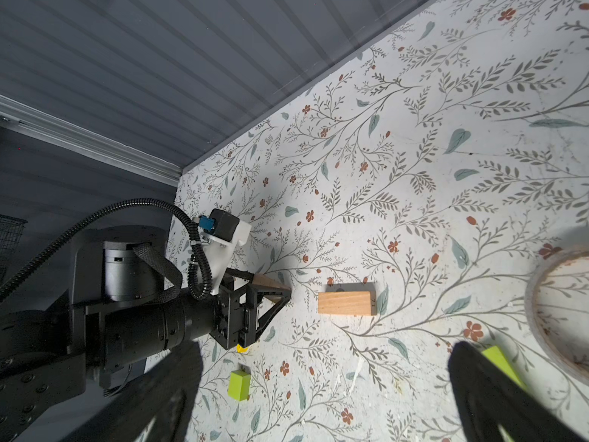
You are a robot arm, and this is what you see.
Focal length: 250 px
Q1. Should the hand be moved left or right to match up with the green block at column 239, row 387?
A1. Left.

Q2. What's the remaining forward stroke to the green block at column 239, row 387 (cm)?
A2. About 16.2cm.

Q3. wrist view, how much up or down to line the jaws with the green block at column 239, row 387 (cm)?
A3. Down: 29.6cm.

